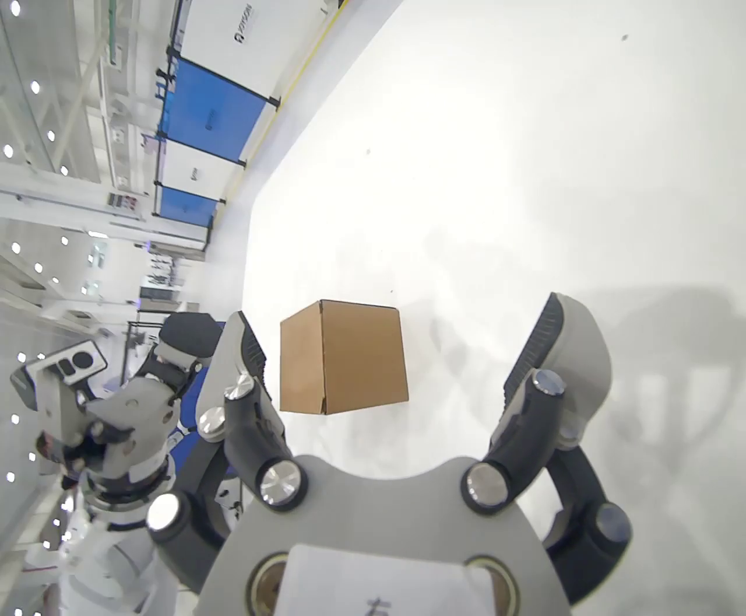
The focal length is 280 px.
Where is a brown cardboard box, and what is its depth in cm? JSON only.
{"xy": [340, 352], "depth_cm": 20.7}
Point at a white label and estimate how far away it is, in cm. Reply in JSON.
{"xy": [330, 583], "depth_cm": 4.3}
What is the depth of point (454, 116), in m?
0.245
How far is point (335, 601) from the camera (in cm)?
4.1
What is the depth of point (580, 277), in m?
0.155
